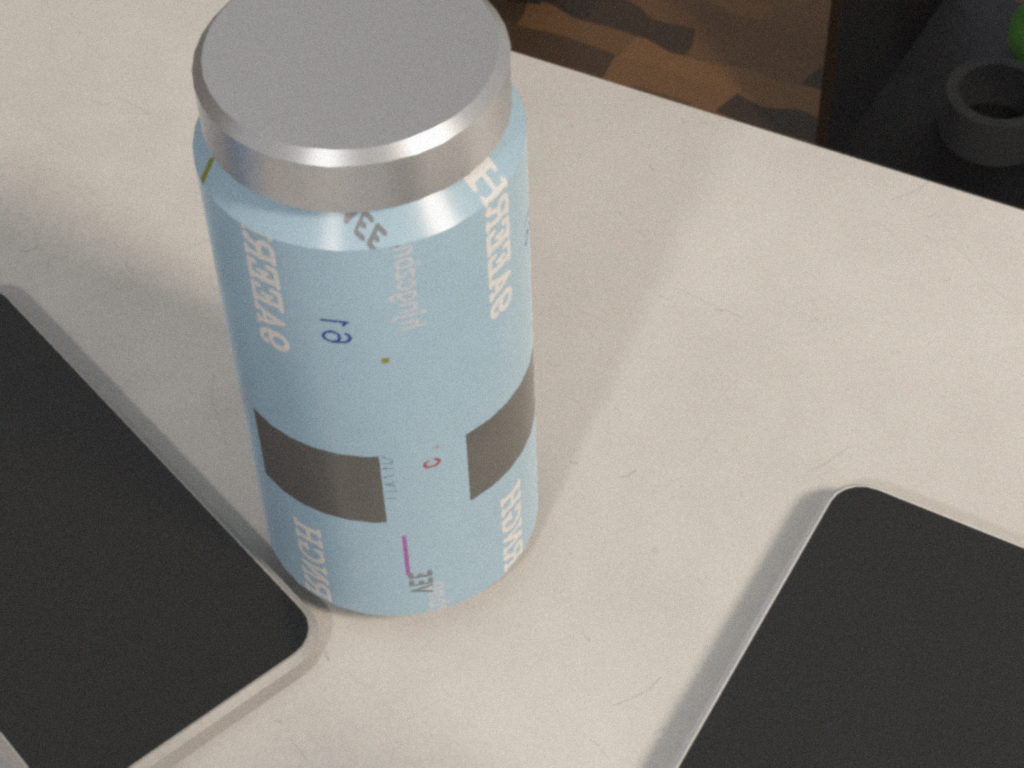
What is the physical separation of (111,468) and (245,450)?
32mm

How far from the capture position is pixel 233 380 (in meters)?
0.505

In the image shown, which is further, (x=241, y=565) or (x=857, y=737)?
(x=241, y=565)

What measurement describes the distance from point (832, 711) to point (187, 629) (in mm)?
139

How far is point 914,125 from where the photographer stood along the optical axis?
76.08 inches

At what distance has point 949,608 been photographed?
1.461 feet

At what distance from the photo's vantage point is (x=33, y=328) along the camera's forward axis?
50.7 cm

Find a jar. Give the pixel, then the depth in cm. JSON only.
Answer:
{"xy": [375, 288], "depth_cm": 37.2}

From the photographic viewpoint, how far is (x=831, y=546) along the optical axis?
457mm

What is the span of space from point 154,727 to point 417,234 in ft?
0.433

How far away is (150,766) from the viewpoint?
0.427 metres

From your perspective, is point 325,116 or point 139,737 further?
point 139,737

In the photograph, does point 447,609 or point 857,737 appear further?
point 447,609

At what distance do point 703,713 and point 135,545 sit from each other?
0.133 meters

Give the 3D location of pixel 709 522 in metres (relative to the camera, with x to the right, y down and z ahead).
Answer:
(0.045, 0.032, 0.472)

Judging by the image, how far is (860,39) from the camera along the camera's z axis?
183.0 cm

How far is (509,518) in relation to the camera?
1.461 feet

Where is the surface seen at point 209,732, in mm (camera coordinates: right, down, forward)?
(-64, 74, 435)
